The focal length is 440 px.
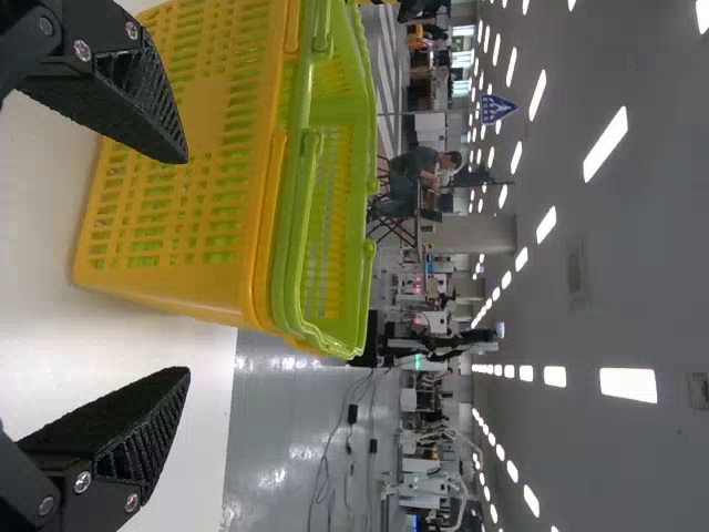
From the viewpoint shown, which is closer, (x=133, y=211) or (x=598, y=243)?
(x=133, y=211)

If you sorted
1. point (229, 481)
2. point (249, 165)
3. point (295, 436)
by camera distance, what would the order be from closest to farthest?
point (249, 165), point (229, 481), point (295, 436)

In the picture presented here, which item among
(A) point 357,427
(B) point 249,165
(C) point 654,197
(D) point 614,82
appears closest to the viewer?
(B) point 249,165

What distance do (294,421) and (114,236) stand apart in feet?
9.43

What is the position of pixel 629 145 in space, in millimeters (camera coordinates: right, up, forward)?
(2486, 1086, 3981)

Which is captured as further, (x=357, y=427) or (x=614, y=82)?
(x=357, y=427)

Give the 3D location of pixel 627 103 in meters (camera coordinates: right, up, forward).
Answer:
(2.480, 1.483, 4.001)

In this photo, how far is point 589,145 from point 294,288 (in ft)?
18.04

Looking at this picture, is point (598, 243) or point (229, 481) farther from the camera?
point (598, 243)

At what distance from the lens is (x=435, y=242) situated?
8.38 m

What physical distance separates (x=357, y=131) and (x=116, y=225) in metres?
0.33

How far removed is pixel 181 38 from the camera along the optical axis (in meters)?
0.39

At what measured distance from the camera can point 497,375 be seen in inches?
344.78

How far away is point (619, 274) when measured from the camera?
420.2cm

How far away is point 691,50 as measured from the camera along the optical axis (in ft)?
9.96

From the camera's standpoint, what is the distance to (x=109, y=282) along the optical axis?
1.116 ft

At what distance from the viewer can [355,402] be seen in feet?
15.97

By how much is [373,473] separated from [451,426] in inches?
114.54

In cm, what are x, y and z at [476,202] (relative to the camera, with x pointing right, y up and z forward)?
(266.8, 139.4, 992.3)

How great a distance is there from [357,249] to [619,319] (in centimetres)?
449.1

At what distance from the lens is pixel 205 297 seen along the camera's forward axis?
307 millimetres

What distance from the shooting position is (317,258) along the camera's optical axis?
53.9 cm

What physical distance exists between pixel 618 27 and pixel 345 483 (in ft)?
17.21
